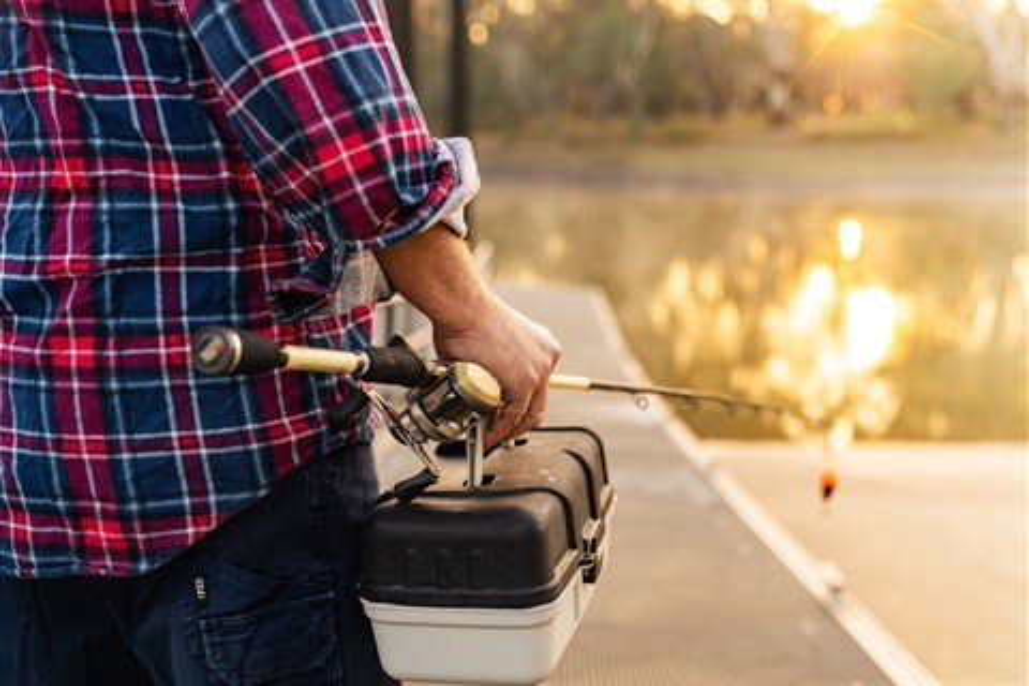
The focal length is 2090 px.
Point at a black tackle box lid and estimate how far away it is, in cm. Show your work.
Location: (494, 528)
Edge pixels: (361, 588), (607, 476)
Apparent size = sqrt((607 - 361)^2 + (588 - 476)^2) = 270 px
Physical size: about 24.4 cm
Depth = focal length * physical size / apparent size = 2090 * 24.4 / 270 = 188.9 cm
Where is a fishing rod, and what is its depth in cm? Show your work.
Location: (436, 391)
Edge pixels: (198, 359), (822, 429)
Apparent size = sqrt((822 - 198)^2 + (429 - 359)^2) = 628 px
Physical size: about 55.9 cm
Depth = focal length * physical size / apparent size = 2090 * 55.9 / 628 = 186.0 cm
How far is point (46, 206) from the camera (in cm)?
183.1
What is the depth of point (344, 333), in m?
1.965
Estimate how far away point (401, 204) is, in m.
1.764
